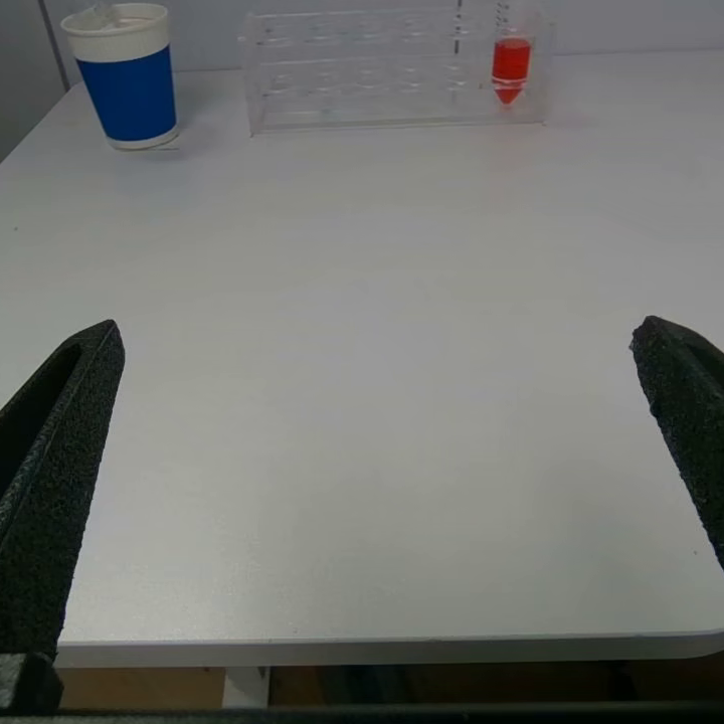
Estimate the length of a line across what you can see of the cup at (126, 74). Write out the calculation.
Physical size ≈ 6.8 cm
Edges: (88, 90), (170, 57)
Apparent size = √((170 − 88)² + (90 − 57)²) = 88 px
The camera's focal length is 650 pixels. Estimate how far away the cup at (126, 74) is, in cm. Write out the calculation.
Depth = focal length × physical size / apparent size = 650 × 6.8 / 88 = 50.2 cm
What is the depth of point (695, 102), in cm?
54.7
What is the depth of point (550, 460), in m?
0.264
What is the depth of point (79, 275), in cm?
38.8
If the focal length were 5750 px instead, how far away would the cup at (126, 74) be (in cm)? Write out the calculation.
Depth = focal length × physical size / apparent size = 5750 × 6.8 / 88 = 444.3 cm
